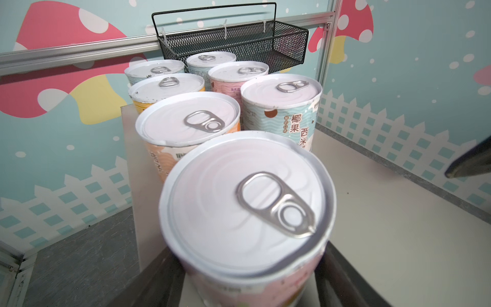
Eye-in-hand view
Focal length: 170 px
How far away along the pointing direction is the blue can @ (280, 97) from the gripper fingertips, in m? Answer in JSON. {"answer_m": 0.092}
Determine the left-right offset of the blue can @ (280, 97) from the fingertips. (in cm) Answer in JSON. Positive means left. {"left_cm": -3.0}
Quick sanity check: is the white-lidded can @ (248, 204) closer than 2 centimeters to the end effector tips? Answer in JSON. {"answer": false}
